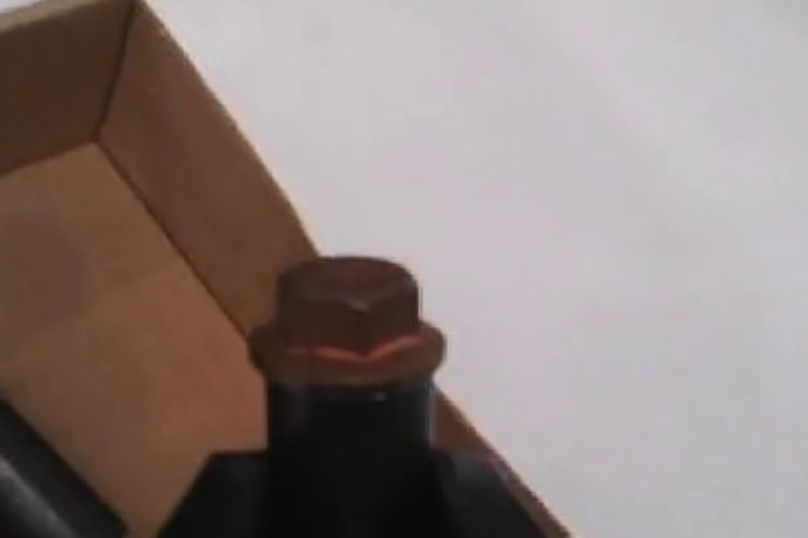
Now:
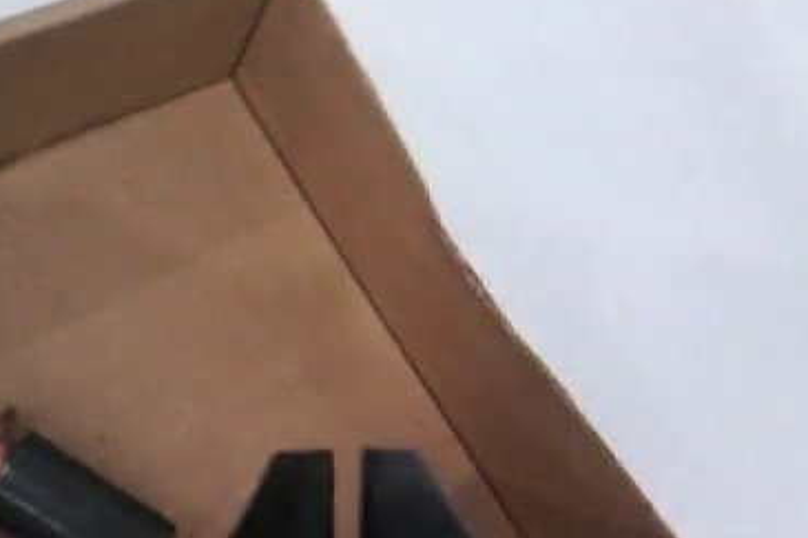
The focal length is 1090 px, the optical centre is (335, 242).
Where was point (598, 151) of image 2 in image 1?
[473, 200]
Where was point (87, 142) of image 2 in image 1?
out of view
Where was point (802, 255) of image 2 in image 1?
[678, 291]
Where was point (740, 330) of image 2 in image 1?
[627, 365]
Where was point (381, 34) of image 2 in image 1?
[250, 97]
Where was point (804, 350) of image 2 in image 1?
[691, 381]
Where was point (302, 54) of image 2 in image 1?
[164, 101]
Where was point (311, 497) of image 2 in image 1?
on the gripper
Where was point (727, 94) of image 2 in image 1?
[591, 143]
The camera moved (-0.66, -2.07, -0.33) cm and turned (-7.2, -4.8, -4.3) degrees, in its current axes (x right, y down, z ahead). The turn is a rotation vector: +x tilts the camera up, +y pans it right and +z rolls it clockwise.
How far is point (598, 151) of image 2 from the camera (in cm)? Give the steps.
Same point in image 1: (473, 200)
Lens distortion: small
Without the rotation = (473, 200) rotated by (7.2, 4.8, 4.3) degrees = (577, 74)
Parallax in y = 74 - 151 = -77 px
Pixels from centre = 74 - 242 = -168 px
Depth = (focal length * move down - pixels from centre * move ahead) / parallax = (1090 * (-2.07) - (-168) * (-0.33)) / (-77) = (-2256.3 - 55.44) / (-77) = -2311.74 / (-77) = 30.0 cm
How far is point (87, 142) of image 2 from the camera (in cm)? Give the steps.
Same point in image 1: out of view, so can't triangulate
Estimated depth: about 24.7 cm
